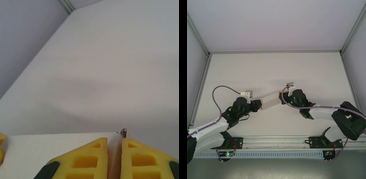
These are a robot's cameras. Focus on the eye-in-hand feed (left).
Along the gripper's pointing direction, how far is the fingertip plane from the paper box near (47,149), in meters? ~0.028 m.
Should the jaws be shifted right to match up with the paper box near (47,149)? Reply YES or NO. NO.
